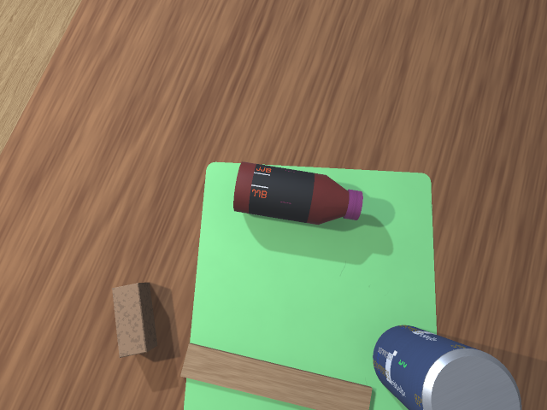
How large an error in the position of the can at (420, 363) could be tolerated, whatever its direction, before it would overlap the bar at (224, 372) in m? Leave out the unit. 0.01
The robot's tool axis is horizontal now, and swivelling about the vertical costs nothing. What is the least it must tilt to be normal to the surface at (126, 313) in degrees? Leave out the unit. 90
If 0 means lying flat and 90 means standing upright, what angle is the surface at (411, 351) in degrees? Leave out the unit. 90
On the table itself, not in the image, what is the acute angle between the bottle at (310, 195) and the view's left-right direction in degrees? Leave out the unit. 9
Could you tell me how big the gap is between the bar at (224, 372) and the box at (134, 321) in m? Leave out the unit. 0.03
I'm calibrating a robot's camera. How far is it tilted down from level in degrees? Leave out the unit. 79
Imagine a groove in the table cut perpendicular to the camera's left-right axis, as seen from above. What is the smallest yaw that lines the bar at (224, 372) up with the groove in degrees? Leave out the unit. 80
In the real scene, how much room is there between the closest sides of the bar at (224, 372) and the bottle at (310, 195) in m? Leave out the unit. 0.14
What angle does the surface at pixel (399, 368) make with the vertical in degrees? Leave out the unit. 0
